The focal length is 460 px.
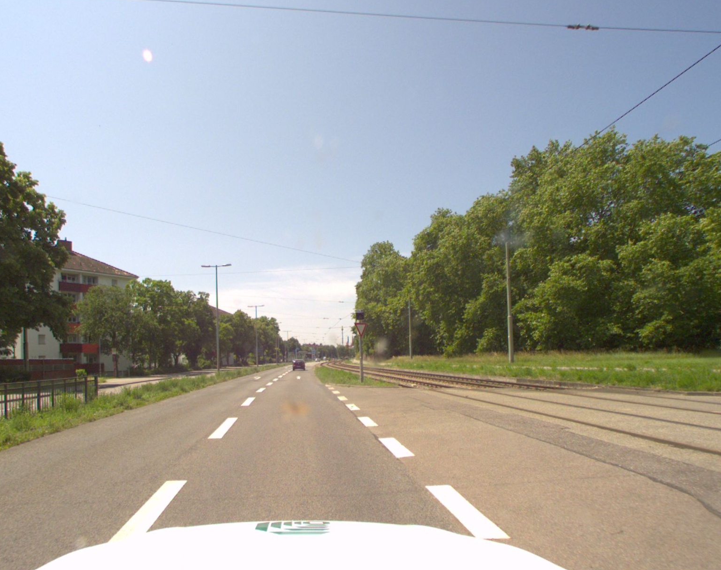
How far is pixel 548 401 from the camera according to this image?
1297 centimetres

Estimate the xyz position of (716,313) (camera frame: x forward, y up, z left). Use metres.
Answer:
(51.02, -3.28, -34.00)

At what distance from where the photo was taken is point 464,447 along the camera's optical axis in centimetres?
694

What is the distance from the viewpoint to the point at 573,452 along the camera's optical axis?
648 centimetres

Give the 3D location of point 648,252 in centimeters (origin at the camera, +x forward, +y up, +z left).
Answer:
(4675, 245, -2521)

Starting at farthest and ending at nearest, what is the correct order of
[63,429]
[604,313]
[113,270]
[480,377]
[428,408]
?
[113,270]
[604,313]
[480,377]
[428,408]
[63,429]

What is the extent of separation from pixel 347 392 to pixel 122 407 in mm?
9068

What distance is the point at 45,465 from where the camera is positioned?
576 centimetres

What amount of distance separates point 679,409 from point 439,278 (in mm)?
52868

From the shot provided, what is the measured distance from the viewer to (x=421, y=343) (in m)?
79.9

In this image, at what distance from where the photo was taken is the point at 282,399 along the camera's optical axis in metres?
16.7

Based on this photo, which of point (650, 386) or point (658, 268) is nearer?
point (650, 386)

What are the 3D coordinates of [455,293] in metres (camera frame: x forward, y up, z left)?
(63.95, -1.41, -12.02)

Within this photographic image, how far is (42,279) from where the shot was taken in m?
28.9

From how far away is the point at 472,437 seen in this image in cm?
784

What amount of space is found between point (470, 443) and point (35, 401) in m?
10.6

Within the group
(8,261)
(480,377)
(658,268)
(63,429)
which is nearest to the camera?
(63,429)

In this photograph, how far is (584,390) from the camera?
17.6 metres

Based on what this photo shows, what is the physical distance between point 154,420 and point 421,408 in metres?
7.04

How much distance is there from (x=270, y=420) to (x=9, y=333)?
30771 mm

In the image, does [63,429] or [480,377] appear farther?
[480,377]

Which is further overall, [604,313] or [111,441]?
[604,313]

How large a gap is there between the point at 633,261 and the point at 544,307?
9142 millimetres
